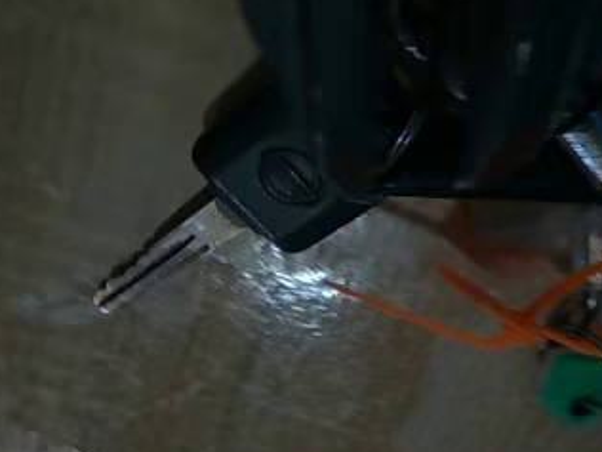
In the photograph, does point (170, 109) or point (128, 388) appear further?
point (128, 388)

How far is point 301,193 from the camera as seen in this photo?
0.445ft

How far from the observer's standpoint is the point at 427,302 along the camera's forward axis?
0.524 ft

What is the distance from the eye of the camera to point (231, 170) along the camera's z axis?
136 mm

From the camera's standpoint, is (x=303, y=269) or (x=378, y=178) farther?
(x=303, y=269)

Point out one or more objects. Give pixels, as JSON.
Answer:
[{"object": "keys", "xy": [317, 176]}]

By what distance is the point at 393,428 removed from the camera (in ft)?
0.586

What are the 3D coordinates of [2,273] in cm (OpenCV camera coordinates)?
(-6.5, 1.1, 17.0)

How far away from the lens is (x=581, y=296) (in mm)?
150

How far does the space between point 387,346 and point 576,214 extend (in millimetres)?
50

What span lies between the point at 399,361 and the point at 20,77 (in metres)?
0.097

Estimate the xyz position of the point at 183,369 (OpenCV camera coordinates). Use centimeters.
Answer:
(-2.7, 3.3, 17.8)

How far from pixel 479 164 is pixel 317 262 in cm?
6.5

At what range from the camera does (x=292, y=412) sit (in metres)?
0.180

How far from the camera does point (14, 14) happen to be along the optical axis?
0.461 ft

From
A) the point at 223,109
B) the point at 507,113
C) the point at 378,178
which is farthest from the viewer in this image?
the point at 223,109

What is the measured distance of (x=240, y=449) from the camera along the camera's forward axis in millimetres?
188
